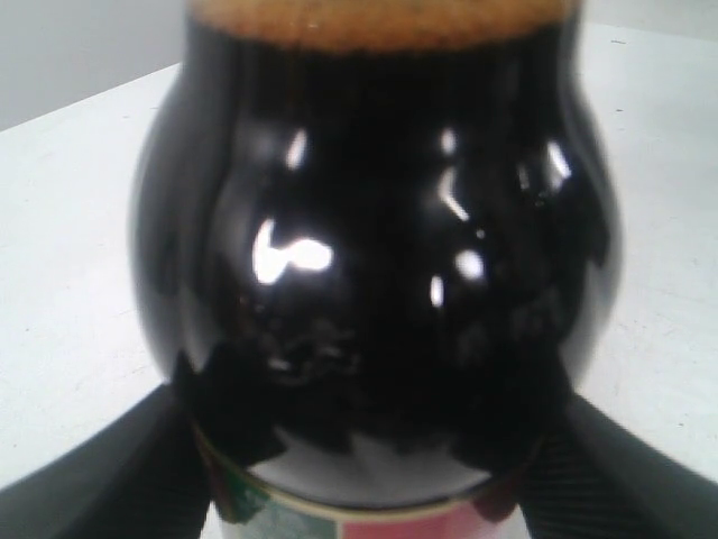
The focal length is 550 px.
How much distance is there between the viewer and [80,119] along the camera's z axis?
1.630 feet

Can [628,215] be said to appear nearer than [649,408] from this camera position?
No

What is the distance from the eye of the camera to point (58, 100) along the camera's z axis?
1.677 feet

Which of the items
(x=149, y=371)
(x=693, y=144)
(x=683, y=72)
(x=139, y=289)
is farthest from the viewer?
(x=683, y=72)

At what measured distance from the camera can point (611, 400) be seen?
0.23 metres

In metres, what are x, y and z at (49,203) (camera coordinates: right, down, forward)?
(-0.215, -0.029, 0.390)

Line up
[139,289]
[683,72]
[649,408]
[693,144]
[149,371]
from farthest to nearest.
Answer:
1. [683,72]
2. [693,144]
3. [139,289]
4. [149,371]
5. [649,408]

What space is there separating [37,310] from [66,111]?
276 millimetres

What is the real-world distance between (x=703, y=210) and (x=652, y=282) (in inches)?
3.37

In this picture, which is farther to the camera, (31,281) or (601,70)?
(601,70)

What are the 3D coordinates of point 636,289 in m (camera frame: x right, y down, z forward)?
(0.143, 0.023, 0.285)

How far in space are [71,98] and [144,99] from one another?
6.6 cm

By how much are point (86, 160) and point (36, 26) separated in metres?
0.14

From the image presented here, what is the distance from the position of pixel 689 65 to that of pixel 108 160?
0.52 metres

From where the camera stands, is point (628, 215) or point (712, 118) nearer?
point (628, 215)

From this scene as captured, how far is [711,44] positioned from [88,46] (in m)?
0.61

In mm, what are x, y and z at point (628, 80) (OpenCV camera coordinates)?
(245, -148, 503)

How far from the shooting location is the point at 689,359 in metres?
0.25

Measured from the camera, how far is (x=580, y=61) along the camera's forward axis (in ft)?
1.81

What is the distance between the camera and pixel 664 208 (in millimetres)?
342

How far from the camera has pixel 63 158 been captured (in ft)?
1.45

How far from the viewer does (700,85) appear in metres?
0.48

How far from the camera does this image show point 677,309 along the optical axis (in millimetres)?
272
